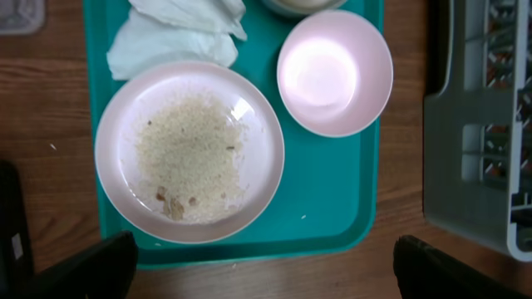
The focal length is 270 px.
Is the teal tray @ (326, 195) situated within 400 millimeters of the tips of the gripper's fingers, straight-line? Format: JSON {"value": true}
Tell me: which way should the gripper move sideways to avoid the white napkin @ (154, 42), left or right? Format: JSON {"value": "right"}
gripper goes 290 millimeters forward, fingertips past the white napkin @ (154, 42)? Format: JSON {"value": true}
Up or down in the image: which way must the white napkin @ (154, 42) move to reach the teal tray @ (326, 195)? Format: JSON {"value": "down"}
